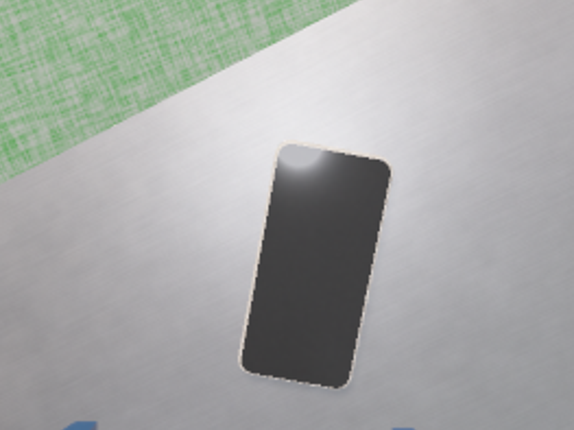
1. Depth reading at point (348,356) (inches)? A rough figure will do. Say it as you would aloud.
Fourteen inches.
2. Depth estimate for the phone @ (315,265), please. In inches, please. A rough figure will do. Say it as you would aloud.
Fourteen inches.
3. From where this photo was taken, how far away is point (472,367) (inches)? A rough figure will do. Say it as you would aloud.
Fifteen inches.
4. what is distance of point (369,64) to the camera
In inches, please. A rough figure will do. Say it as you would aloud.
Thirteen inches.
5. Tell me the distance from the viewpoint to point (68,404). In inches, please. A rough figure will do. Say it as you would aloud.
Fifteen inches.
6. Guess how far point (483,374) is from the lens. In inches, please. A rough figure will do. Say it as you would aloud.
Fifteen inches.
